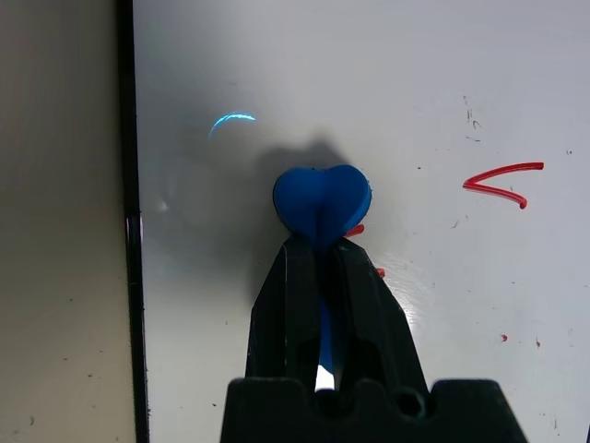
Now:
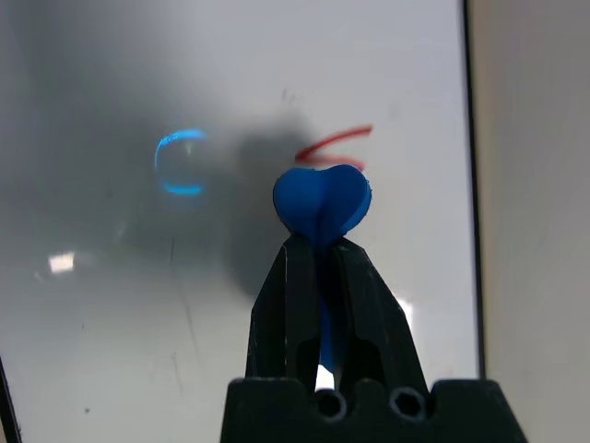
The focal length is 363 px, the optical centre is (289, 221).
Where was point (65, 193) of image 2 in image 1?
[217, 178]
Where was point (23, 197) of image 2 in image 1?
[174, 176]
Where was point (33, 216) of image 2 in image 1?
[180, 198]
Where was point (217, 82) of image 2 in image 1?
[392, 85]
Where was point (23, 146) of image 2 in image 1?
[184, 122]
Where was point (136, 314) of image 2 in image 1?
hidden
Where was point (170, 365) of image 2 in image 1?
hidden
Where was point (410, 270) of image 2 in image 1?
[540, 311]
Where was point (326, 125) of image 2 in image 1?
[492, 148]
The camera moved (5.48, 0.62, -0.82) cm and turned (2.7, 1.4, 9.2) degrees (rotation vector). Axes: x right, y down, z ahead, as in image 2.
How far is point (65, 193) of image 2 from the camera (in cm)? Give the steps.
Match in image 1: (217, 178)
Lens distortion: small
Corrected for the turn = (217, 178) rotated by (-2.7, -1.4, -9.2) degrees = (203, 208)
Shift in x = 203 - 65 = 138 px
Pixels from centre = 203 - 289 = -86 px
Depth = (focal length * move right - pixels from centre * move ahead) / shift = (363 * 5.48 - (-86) * (-0.82)) / 138 = (1989.24 - 70.52) / 138 = 1918.72 / 138 = 13.9 cm
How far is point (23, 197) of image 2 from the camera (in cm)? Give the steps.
Match in image 1: (174, 176)
Lens distortion: small
Corrected for the turn = (174, 176) rotated by (-2.7, -1.4, -9.2) degrees = (160, 213)
Shift in x = 160 - 23 = 137 px
Pixels from centre = 160 - 289 = -129 px
Depth = (focal length * move right - pixels from centre * move ahead) / shift = (363 * 5.48 - (-129) * (-0.82)) / 137 = (1989.24 - 105.78) / 137 = 1883.46 / 137 = 13.7 cm
